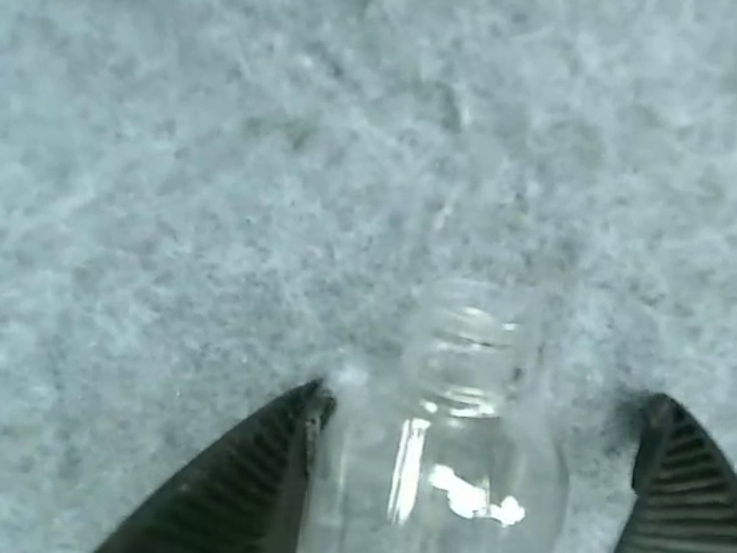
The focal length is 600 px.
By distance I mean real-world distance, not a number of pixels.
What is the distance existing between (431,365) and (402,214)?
0.093ft

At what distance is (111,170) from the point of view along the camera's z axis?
105mm

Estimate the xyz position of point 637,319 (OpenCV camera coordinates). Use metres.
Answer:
(0.050, 0.008, 0.110)

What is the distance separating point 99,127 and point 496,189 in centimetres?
6.8

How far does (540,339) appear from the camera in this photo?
0.112 meters

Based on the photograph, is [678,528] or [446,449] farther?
[446,449]

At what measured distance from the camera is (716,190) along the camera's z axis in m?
0.103

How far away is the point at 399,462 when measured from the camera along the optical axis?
0.376ft

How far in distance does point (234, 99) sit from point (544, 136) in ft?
0.171

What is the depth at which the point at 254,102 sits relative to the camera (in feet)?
0.331

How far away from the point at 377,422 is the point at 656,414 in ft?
0.168

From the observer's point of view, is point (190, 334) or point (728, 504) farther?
point (190, 334)

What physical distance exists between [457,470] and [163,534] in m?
0.054

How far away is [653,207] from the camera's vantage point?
0.341 ft

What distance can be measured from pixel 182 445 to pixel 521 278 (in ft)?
0.244

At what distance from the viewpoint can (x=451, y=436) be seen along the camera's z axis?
112mm

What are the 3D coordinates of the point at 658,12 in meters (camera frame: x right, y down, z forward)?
(0.046, -0.042, 0.095)

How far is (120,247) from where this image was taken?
10.9 cm

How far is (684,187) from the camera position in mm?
103

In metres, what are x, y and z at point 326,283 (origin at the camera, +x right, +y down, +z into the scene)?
(-0.008, 0.001, 0.110)
